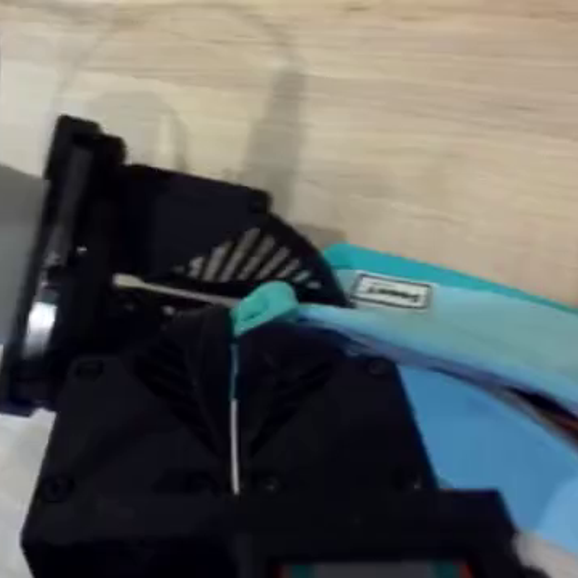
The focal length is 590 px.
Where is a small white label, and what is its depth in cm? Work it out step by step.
Position in the image: (390, 291)
Endpoints: (354, 286), (431, 298)
Size in the image = √((431 − 354)² + (298 − 286)²) = 78 px
True size ≈ 3.3 cm
Distance = focal length × true size / size in the image = 590 × 3.3 / 78 = 25.0 cm
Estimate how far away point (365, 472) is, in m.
0.12
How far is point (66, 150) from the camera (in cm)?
19.0
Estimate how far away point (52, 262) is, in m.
0.19
